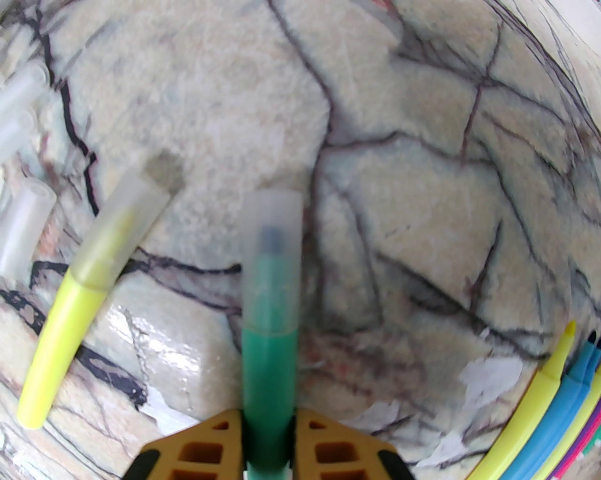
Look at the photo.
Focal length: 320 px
the depth at the yellow marker at (57, 347)?
81 millimeters

Work out how far the green marker at (269, 336) is from the camera's viewpoint.
76 millimeters

Measure how far the yellow marker at (57, 347) and the green marker at (269, 336) are from each other.
71 millimeters

Find the distance between the surface at (292, 255) and the surface at (180, 303).
38 millimeters

Tell me how far it is between the surface at (445, 33) and the surface at (274, 346).
117 millimeters

Range to the surface at (107, 279)?
81 millimeters

